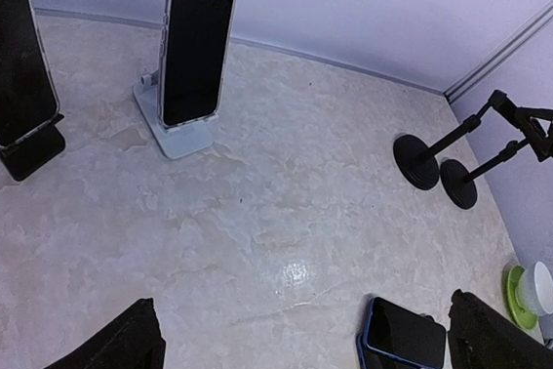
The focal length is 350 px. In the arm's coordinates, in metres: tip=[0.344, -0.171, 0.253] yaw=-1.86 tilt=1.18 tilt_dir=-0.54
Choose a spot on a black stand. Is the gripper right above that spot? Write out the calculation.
Black stand: pixel (33, 152)
Going straight down, the gripper lands at: (164, 348)
Error right in the picture ~ -0.173 m
Error up in the picture ~ 0.151 m
Picture right, in the arm's axes = (cos(yaw), sin(yaw)) = (cos(-1.86), sin(-1.86)) = (-0.285, -0.958)
Picture up, in the arm's axes = (-sin(yaw), cos(yaw)) = (0.958, -0.285)
Move = error right * picture right + error up * picture up = -0.173 * (-0.285, -0.958) + 0.151 * (0.958, -0.285) = (0.194, 0.123) m
New position = tip + move = (0.344, -0.171) + (0.194, 0.123) = (0.538, -0.048) m
Length of the move = sqrt(0.194**2 + 0.123**2) = 0.230 m
Lined up (within 0.02 m)? 0.230 >= 0.02, so no
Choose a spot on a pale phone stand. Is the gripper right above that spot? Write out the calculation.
Pale phone stand: pixel (180, 141)
Going straight down, the gripper lands at: (164, 348)
Error right in the picture ~ -0.021 m, ignoring height (the point only appears right of the landing spot because of the viewpoint)
Error up in the picture ~ 0.222 m
Picture right, in the arm's axes = (cos(yaw), sin(yaw)) = (cos(-1.86), sin(-1.86)) = (-0.285, -0.958)
Picture up, in the arm's axes = (-sin(yaw), cos(yaw)) = (0.958, -0.285)
Move = error right * picture right + error up * picture up = -0.021 * (-0.285, -0.958) + 0.222 * (0.958, -0.285) = (0.219, -0.043) m
New position = tip + move = (0.344, -0.171) + (0.219, -0.043) = (0.563, -0.214) m
Length of the move = sqrt(0.219**2 + (-0.043)**2) = 0.223 m
Lined up (within 0.02 m)? 0.223 >= 0.02, so no
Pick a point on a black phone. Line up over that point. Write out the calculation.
Black phone: pixel (398, 334)
Going straight down, the gripper lands at: (164, 348)
Error right in the picture ~ 0.278 m
Error up in the picture ~ 0.029 m
Picture right, in the arm's axes = (cos(yaw), sin(yaw)) = (cos(-1.86), sin(-1.86)) = (-0.285, -0.958)
Picture up, in the arm's axes = (-sin(yaw), cos(yaw)) = (0.958, -0.285)
Move = error right * picture right + error up * picture up = 0.278 * (-0.285, -0.958) + 0.029 * (0.958, -0.285) = (-0.051, -0.275) m
New position = tip + move = (0.344, -0.171) + (-0.051, -0.275) = (0.293, -0.446) m
Length of the move = sqrt((-0.051)**2 + (-0.275)**2) = 0.280 m
Lined up before moving (within 0.02 m)? 0.280 >= 0.02, so no
